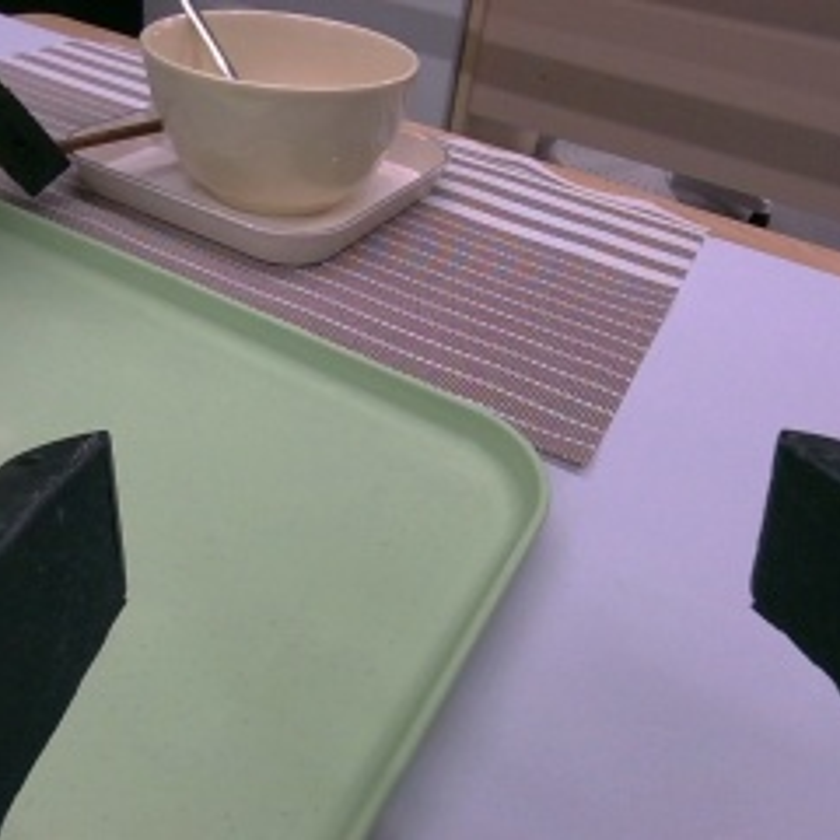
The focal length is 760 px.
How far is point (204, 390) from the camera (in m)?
0.246
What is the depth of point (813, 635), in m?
0.092
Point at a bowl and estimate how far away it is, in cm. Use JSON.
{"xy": [278, 131], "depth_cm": 30.1}
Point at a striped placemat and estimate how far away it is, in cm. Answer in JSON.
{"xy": [502, 295], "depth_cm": 32.4}
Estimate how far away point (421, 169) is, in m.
0.403
